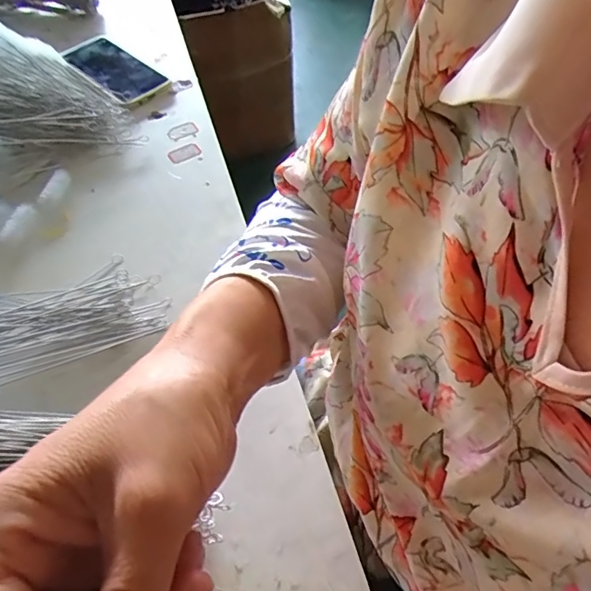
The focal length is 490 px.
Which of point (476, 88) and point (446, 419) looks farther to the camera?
point (446, 419)

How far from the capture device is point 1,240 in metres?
0.47

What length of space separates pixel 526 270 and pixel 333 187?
151mm

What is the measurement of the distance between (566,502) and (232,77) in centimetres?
127.5

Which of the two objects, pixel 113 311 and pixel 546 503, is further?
pixel 113 311

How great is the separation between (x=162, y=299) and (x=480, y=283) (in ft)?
1.03

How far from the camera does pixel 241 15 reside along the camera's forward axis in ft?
3.95

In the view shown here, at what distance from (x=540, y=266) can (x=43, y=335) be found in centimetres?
36.6

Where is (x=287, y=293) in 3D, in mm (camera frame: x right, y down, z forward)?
(-4, -1, 255)

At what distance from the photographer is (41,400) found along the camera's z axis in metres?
0.37

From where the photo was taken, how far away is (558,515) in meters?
0.18

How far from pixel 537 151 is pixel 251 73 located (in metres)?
1.30

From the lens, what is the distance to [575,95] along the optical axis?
148mm

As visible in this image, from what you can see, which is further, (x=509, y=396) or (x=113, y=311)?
(x=113, y=311)

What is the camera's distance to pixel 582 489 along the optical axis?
0.594 ft

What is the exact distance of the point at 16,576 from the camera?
127 mm

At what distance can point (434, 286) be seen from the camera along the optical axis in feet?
0.69

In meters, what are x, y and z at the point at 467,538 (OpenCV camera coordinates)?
(0.079, 0.111, 0.222)

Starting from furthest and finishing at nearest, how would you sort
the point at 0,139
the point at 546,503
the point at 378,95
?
1. the point at 0,139
2. the point at 378,95
3. the point at 546,503

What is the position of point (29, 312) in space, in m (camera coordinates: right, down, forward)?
(-0.223, 0.014, 0.407)

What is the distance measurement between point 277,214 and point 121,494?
21.0 centimetres

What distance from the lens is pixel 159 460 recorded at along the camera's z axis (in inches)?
5.59

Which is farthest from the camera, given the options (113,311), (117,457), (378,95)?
(113,311)
